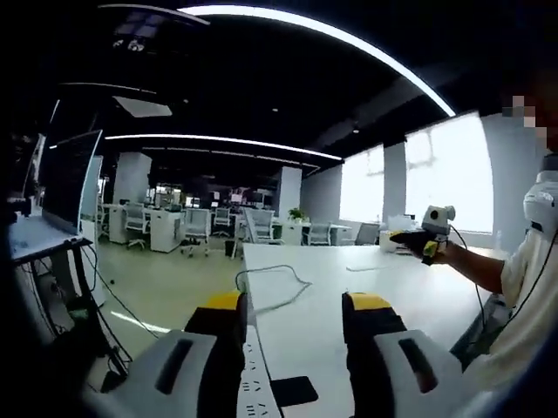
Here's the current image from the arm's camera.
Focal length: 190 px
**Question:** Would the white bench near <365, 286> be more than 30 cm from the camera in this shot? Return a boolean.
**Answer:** True

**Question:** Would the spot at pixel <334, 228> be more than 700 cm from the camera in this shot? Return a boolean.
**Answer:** False

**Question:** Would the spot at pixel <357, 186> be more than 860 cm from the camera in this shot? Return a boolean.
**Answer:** False

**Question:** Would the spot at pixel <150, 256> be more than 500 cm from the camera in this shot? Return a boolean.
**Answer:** False

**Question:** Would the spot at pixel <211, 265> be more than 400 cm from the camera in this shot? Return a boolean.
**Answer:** False

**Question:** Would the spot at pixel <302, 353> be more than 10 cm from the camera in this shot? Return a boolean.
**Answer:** True

